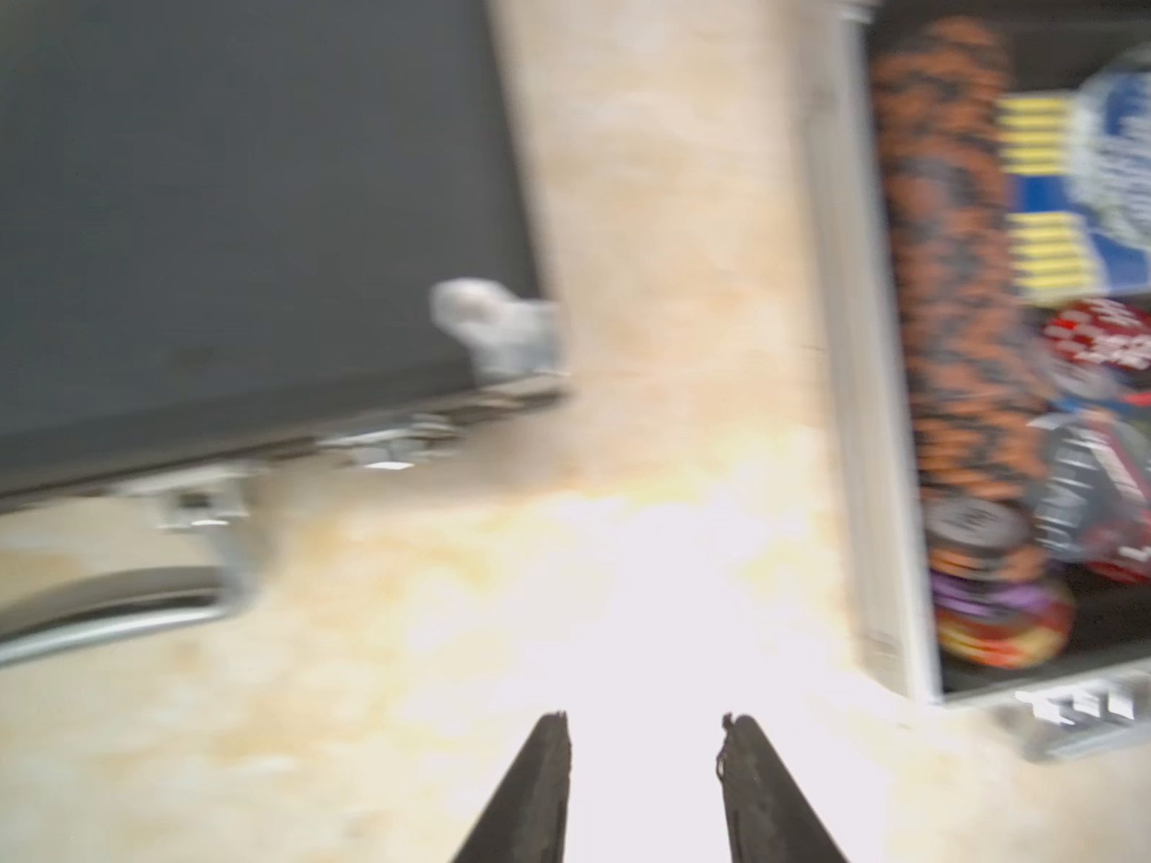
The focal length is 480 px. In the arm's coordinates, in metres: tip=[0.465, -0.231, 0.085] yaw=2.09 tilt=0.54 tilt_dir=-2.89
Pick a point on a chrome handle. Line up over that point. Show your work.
Chrome handle: at (124, 603)
Spot straight below the gripper: (591, 611)
Gap right in the picture: about -0.137 m
Gap up in the picture: about 0.009 m
Picture right, in the arm's axes = (cos(yaw), sin(yaw)) = (cos(2.09), sin(2.09)) = (-0.496, 0.868)
Picture up, in the arm's axes = (-sin(yaw), cos(yaw)) = (-0.868, -0.496)
Move = gap right * picture right + gap up * picture up = -0.137 * (-0.496, 0.868) + 0.009 * (-0.868, -0.496) = (0.060, -0.123) m
New position = tip + move = (0.465, -0.231) + (0.060, -0.123) = (0.525, -0.354) m
Length of the move = sqrt(0.060^2 + (-0.123)^2) = 0.137 m
Already lined up (within 0.02 m)? 0.137 >= 0.02, so no
